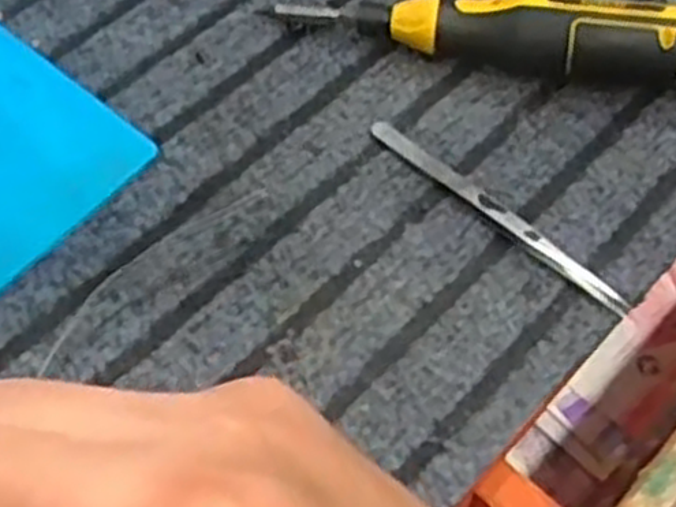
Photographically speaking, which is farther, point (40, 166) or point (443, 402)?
point (40, 166)

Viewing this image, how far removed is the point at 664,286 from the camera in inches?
24.53

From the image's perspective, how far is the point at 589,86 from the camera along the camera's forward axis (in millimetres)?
472

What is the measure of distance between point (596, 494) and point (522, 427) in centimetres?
19.2

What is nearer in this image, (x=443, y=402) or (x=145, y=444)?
(x=145, y=444)

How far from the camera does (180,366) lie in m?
0.414

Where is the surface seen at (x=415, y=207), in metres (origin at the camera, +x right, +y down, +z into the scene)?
(0.033, -0.020, 0.444)

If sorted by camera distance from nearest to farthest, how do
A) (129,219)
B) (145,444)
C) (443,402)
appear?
1. (145,444)
2. (443,402)
3. (129,219)

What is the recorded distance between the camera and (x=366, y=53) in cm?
48.5

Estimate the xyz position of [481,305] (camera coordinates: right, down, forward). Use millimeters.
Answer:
(58, 21, 422)

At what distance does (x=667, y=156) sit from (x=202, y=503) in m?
0.351

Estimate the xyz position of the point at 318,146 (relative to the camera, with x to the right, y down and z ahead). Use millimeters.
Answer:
(-8, -47, 460)

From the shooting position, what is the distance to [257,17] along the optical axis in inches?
19.34

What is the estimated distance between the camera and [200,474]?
0.513 feet

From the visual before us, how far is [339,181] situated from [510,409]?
122 mm

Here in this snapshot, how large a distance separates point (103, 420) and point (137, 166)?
288mm

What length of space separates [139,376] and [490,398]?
5.26 inches

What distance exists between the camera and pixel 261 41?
48.6 cm

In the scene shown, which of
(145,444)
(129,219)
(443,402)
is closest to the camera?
(145,444)

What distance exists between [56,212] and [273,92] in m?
0.108

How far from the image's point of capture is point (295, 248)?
1.428 feet

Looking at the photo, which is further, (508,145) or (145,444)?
(508,145)

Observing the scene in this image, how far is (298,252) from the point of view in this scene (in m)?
0.434
